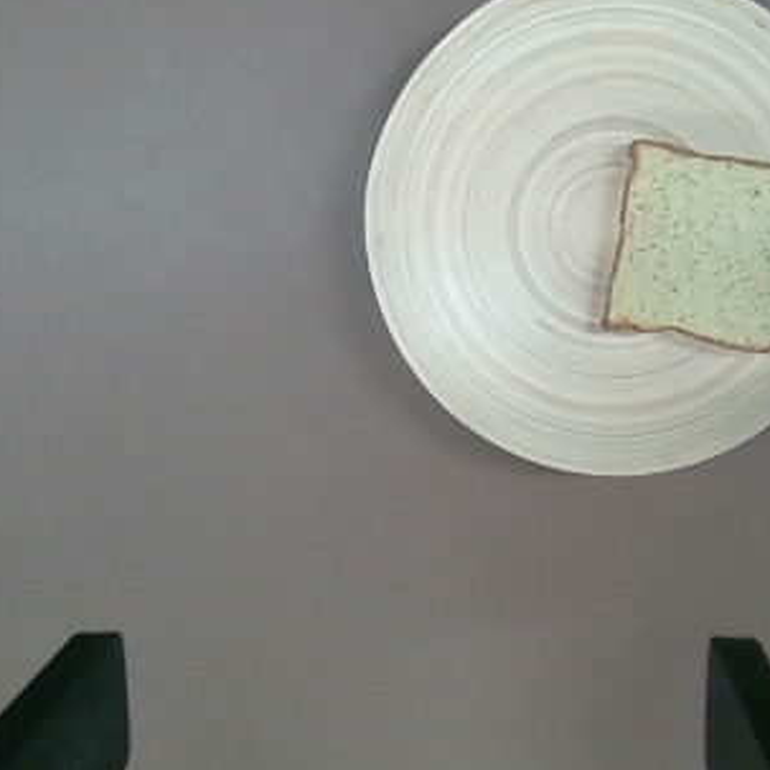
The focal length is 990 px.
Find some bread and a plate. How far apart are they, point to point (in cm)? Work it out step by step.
Bread: at (743, 255), depth ≈ 58.4 cm
Plate: at (501, 158), depth ≈ 60.9 cm
Gap across the image ≈ 15.5 cm
Depth gap = 60.9 − 58.4 = 2.5 cm
Straight-line distance = √(gap across the image² + depth gap²) = √(15.5² + 2.5²) = 15.7 cm
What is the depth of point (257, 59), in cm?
62.3
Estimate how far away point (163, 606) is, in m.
0.669
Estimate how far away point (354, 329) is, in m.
0.645
